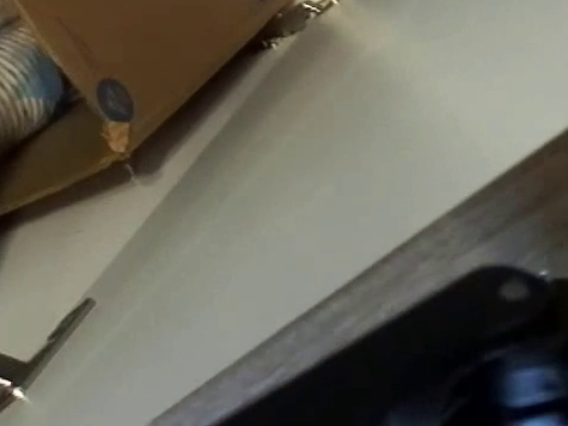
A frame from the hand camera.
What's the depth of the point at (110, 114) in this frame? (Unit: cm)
approx. 55.5cm
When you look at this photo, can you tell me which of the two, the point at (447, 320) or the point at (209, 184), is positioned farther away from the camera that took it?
the point at (209, 184)
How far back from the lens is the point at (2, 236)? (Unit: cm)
approx. 61.7cm
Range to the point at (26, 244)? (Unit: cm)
approx. 57.2cm
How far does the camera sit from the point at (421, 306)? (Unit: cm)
approx. 11.6cm
